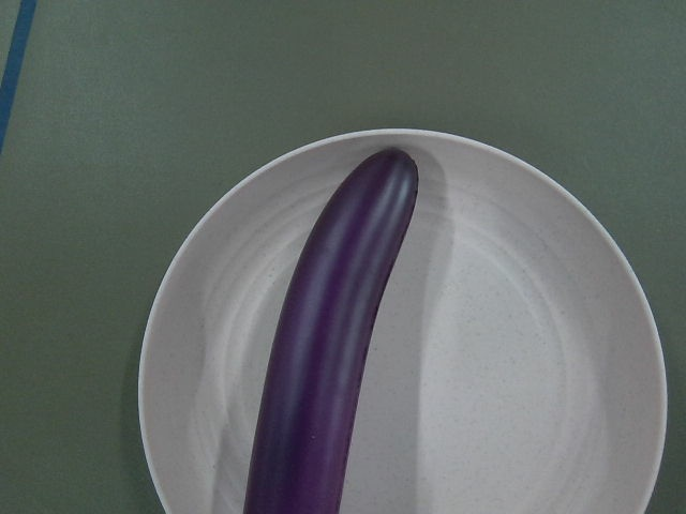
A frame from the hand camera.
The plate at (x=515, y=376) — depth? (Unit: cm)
Roughly 23.5 centimetres from the viewpoint.

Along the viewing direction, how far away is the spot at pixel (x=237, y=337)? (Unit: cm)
25.0 centimetres.

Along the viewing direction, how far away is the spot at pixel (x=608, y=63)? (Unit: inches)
10.3 inches, roughly.

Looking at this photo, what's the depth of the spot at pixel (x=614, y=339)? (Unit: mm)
The spot at pixel (x=614, y=339) sits about 222 millimetres away.

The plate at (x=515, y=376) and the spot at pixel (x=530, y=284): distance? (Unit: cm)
Around 4.4 centimetres, point to point.

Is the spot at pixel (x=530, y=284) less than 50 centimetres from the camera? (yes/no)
Yes.

